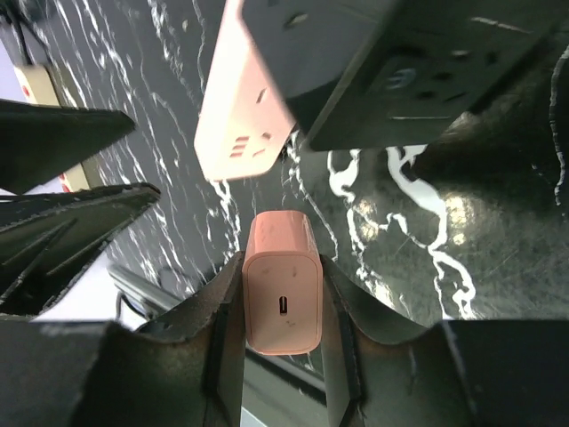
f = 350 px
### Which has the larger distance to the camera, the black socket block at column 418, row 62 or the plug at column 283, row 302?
The plug.

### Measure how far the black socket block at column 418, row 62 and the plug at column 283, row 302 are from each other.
8.4 centimetres.

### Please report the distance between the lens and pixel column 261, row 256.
11.8 centimetres.

